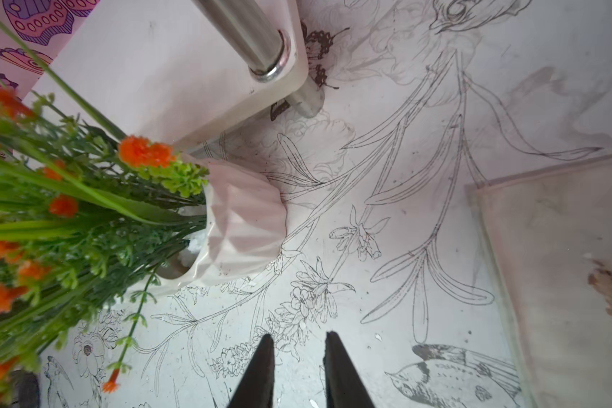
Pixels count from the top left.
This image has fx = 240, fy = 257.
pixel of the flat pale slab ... (574, 278)
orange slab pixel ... No orange slab visible
